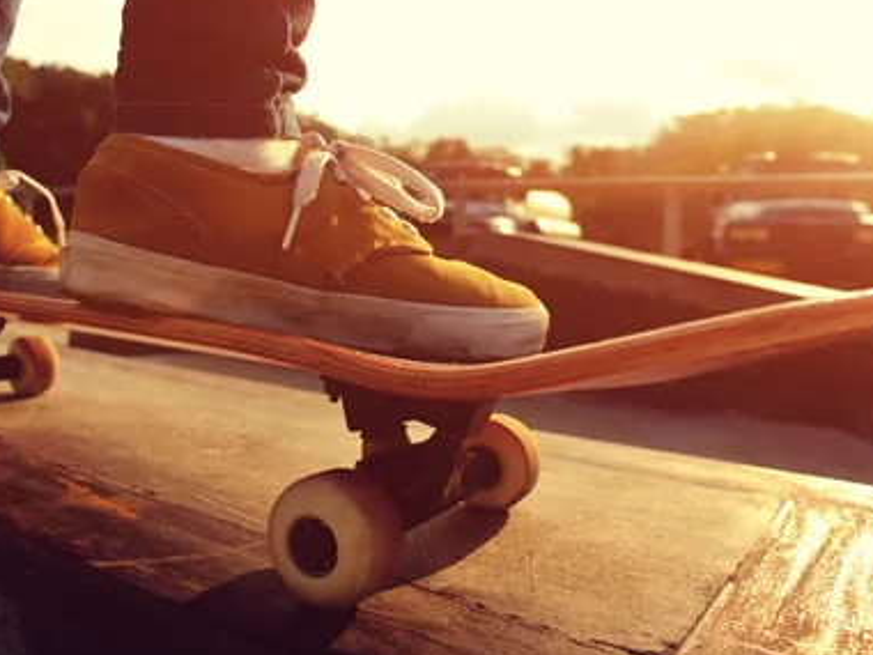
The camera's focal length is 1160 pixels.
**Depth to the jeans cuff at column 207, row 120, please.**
69.4 cm

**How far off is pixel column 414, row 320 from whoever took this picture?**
63.9 cm

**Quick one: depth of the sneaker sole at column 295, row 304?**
65.8 cm

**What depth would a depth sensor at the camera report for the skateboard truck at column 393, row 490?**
62.1 cm

